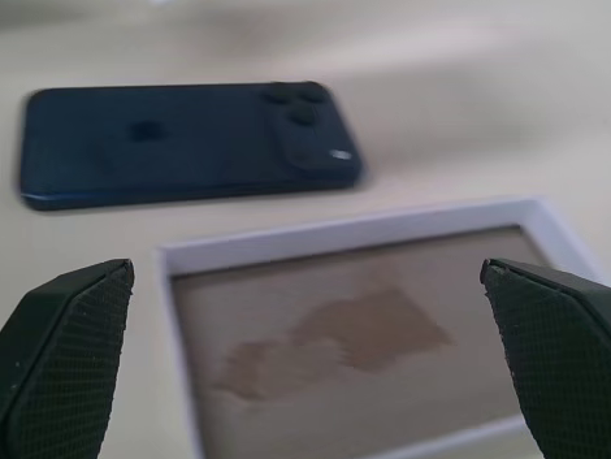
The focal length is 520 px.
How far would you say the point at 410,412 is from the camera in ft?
0.566

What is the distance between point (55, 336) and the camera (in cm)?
6.5

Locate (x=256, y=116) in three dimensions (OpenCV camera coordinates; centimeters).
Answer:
(-2.5, -5.7, 25.9)

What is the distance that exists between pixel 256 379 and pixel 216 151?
113mm

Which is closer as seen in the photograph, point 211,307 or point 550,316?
point 550,316

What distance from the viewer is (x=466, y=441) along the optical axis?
0.167 metres

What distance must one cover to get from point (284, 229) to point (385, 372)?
0.224 ft

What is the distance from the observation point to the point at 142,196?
0.219 m

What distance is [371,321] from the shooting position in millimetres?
197

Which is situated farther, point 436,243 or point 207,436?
point 436,243

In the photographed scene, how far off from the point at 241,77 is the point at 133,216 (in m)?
0.116

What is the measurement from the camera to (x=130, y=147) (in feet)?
0.765

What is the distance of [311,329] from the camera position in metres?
0.191

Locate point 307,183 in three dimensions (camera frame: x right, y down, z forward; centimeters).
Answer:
(0.1, -2.1, 23.8)

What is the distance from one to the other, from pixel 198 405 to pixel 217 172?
0.108m

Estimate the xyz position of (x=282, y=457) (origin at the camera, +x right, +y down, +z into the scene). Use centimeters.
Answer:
(-0.7, 7.1, 15.7)

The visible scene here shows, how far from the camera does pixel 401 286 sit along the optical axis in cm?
21.0

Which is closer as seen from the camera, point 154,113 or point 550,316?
point 550,316

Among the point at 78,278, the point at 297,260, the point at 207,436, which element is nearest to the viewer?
the point at 78,278

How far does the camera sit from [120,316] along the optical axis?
3.56 inches

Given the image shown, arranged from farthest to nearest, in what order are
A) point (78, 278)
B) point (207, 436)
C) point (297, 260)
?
1. point (297, 260)
2. point (207, 436)
3. point (78, 278)

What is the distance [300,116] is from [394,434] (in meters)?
0.160
